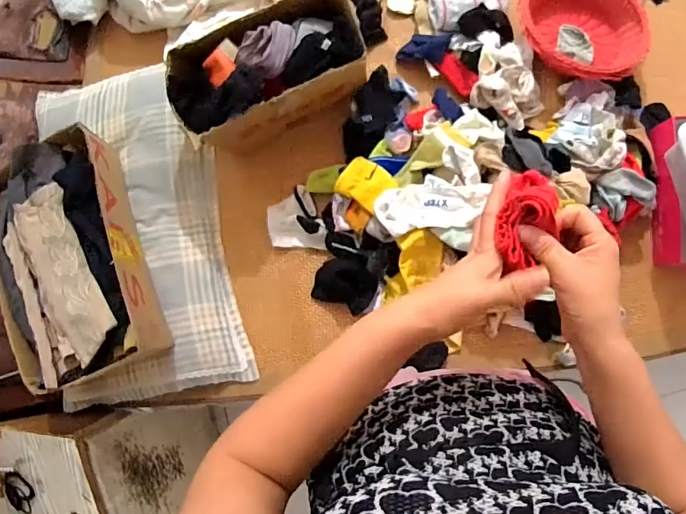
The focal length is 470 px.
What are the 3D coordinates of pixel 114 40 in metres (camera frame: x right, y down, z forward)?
(-0.596, -0.506, 0.974)

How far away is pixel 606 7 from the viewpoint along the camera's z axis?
2.552ft

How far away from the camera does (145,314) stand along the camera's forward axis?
29.48 inches

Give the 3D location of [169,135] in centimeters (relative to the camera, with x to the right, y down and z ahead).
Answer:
(-36.7, -23.9, 89.9)

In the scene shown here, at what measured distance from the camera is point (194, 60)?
74.8cm

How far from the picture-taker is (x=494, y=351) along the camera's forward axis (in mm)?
799

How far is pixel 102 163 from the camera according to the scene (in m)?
0.752

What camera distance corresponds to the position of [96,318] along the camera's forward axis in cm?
66.2

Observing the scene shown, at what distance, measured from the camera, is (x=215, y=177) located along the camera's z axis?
0.933 meters

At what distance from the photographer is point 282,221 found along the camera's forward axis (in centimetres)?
88.8

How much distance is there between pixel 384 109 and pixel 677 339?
2.509ft

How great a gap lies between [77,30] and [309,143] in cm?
74.9

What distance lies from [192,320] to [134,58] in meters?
0.635

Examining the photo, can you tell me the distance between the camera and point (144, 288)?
0.794 m

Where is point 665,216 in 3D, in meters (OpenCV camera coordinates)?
(0.623, -0.080, 0.760)

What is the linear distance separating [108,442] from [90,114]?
64.9 cm
